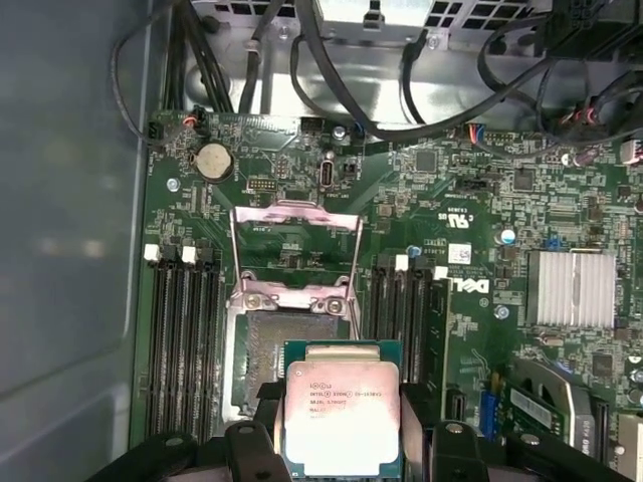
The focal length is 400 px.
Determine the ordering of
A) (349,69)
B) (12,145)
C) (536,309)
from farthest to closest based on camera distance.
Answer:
(349,69), (536,309), (12,145)

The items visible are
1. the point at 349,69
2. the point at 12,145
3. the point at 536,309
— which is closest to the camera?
the point at 12,145

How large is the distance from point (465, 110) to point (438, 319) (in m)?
0.119

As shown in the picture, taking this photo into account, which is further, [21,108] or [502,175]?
[502,175]

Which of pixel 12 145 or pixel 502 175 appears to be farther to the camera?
pixel 502 175

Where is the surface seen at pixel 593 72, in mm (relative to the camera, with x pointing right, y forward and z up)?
(156, 225, 99)

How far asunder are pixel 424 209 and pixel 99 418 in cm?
21.1

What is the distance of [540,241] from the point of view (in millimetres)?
233

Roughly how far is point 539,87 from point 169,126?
217 millimetres

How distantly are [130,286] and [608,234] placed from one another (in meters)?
0.281

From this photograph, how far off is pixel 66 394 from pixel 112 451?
2.77 inches

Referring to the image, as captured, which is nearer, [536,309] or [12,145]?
[12,145]

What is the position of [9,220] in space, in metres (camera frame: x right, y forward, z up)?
(-0.106, 0.134, 0.009)

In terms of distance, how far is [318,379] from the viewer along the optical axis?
146mm

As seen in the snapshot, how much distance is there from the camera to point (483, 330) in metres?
0.232

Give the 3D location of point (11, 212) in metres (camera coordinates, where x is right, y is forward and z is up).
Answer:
(-0.106, 0.134, 0.011)

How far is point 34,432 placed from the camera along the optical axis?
15.5 cm

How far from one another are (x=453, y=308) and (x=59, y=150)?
21.1 centimetres

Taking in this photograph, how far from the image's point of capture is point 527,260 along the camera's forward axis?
0.233 m

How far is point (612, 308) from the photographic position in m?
0.221

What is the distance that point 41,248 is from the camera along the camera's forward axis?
15.1cm

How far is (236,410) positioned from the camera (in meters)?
0.228

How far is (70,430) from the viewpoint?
179 millimetres
